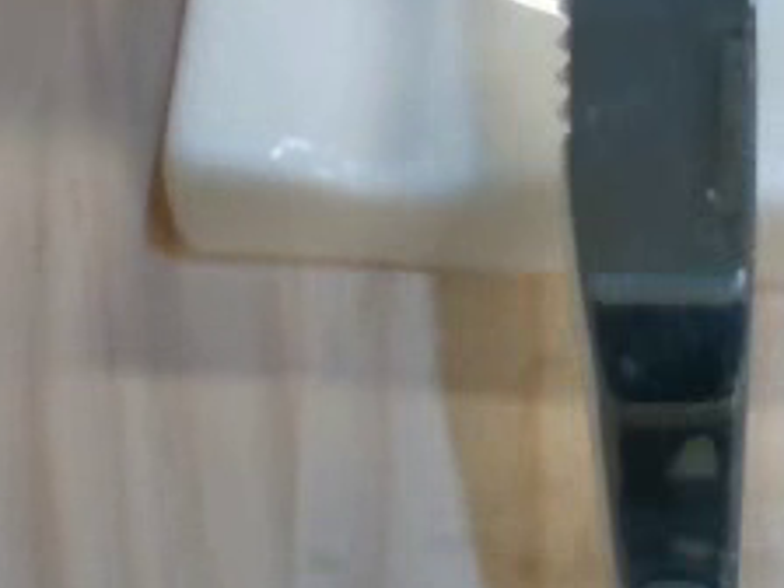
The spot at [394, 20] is 1.9 cm above the work surface.
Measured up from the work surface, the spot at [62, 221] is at 0.0 cm.
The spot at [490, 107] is 1.9 cm above the work surface.
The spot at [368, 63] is 1.9 cm above the work surface.
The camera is 23.9 cm above the work surface.
